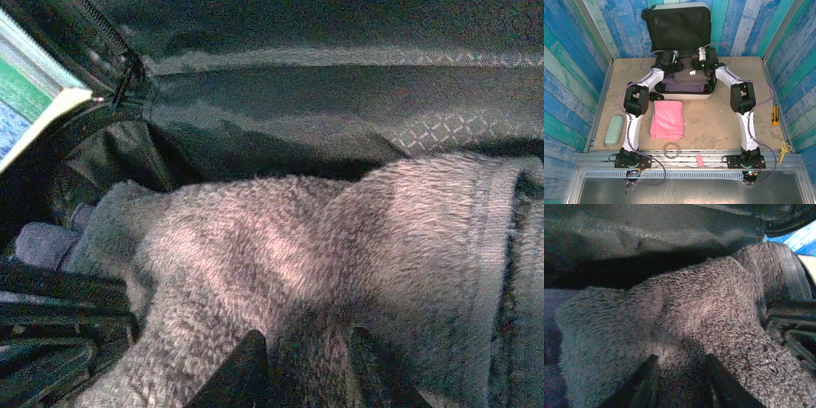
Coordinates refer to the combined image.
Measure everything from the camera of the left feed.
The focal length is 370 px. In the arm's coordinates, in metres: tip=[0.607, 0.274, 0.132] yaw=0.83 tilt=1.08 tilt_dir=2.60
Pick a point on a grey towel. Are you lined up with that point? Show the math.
Grey towel: at (282, 244)
Spot straight below the gripper: (321, 358)
Offset right in the picture ≈ -0.016 m
Offset up in the picture ≈ 0.042 m
Picture right, in the arm's axes = (cos(yaw), sin(yaw)) = (cos(0.83), sin(0.83)) = (0.675, 0.738)
Picture up, in the arm's axes = (-sin(yaw), cos(yaw)) = (-0.738, 0.675)
Move = offset right × picture right + offset up × picture up = -0.016 × (0.675, 0.738) + 0.042 × (-0.738, 0.675) = (-0.042, 0.017) m
Goal = tip + move = (0.607, 0.274) + (-0.042, 0.017) = (0.565, 0.291) m
Distance to move = √((-0.042)² + 0.017²) = 0.045 m
Lined up (within 0.02 m)? 0.045 ≥ 0.02, so no
